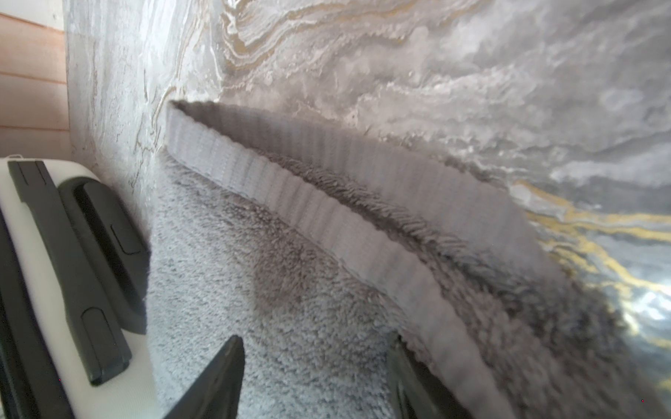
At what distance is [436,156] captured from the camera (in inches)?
3.65

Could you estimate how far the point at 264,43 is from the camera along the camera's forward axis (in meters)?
0.122

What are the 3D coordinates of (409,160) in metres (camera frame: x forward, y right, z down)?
(0.094, 0.027, -0.017)

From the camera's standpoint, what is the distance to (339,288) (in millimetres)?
102

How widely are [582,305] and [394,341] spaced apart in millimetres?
54

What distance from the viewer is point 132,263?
215 mm

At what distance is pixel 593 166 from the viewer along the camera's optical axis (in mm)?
74

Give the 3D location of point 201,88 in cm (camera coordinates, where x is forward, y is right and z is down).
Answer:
(15.5, -8.8, -7.4)

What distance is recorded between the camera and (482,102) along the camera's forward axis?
0.083m

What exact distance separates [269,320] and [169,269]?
6.7cm

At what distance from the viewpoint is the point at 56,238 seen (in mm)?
182

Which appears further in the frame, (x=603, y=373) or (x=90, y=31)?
(x=90, y=31)

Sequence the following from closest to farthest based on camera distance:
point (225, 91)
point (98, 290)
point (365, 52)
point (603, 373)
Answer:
1. point (603, 373)
2. point (365, 52)
3. point (225, 91)
4. point (98, 290)

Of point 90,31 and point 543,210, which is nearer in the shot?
point 543,210

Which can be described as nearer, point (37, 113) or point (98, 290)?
point (98, 290)

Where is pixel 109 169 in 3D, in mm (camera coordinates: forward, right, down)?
(268, -264, -44)

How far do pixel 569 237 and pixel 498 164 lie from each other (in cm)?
2.7

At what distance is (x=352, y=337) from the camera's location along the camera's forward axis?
0.098m

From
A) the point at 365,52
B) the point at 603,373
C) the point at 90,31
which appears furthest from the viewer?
the point at 90,31

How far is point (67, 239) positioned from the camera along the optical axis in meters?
0.186

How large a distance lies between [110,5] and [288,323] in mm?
293

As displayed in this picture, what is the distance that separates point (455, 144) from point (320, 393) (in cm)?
10.4

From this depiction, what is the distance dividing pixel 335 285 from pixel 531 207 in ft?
0.231
